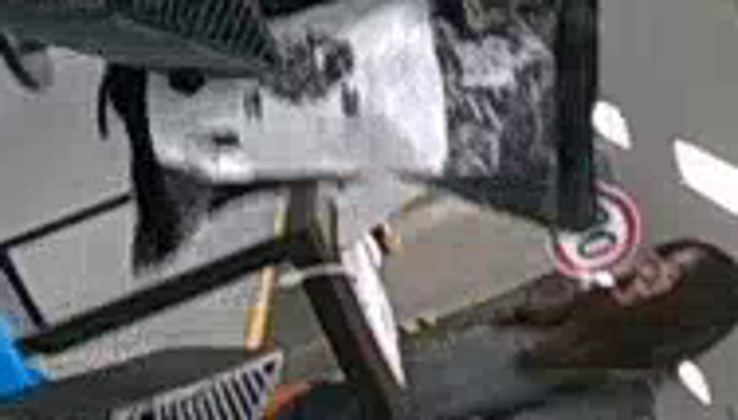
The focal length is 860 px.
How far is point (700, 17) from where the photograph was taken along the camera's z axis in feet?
12.768

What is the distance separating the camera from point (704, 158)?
4.395 metres

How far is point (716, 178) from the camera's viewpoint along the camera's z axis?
169.27 inches

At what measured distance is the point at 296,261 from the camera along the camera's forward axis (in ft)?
4.351

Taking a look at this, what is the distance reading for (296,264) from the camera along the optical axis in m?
1.331

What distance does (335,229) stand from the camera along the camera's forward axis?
138.9 cm

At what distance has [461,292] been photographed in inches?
257.85

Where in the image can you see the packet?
(359, 96)
